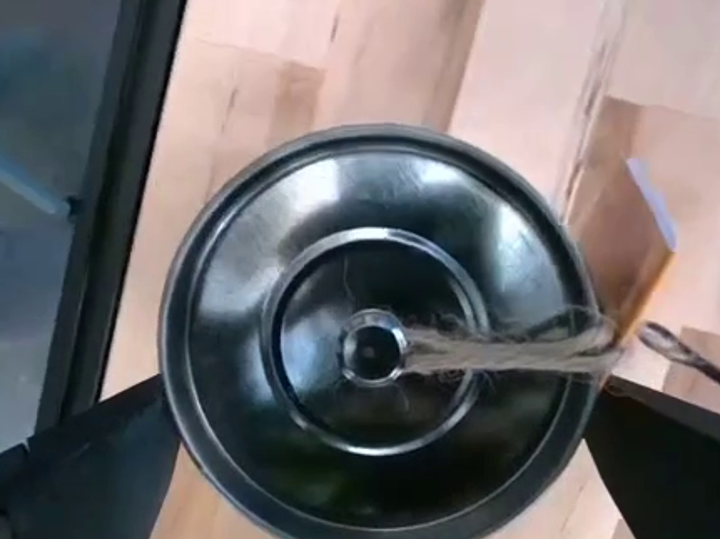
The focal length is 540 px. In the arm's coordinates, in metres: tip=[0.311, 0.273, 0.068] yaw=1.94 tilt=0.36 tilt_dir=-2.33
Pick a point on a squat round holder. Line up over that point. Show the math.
Squat round holder: pixel (371, 339)
Spot straight below the gripper: (393, 389)
Offset right in the picture ≈ -0.003 m
Offset up in the picture ≈ 0.012 m
Picture right, in the arm's axes = (cos(yaw), sin(yaw)) = (cos(1.94), sin(1.94)) = (-0.361, 0.933)
Picture up, in the arm's axes = (-sin(yaw), cos(yaw)) = (-0.933, -0.361)
Move = offset right × picture right + offset up × picture up = -0.003 × (-0.361, 0.933) + 0.012 × (-0.933, -0.361) = (-0.010, -0.007) m
Goal = tip + move = (0.311, 0.273) + (-0.010, -0.007) = (0.301, 0.266) m
Distance to move = √((-0.010)² + (-0.007)²) = 0.012 m
Lined up already (within 0.02 m)? 0.012 < 0.02, so yes
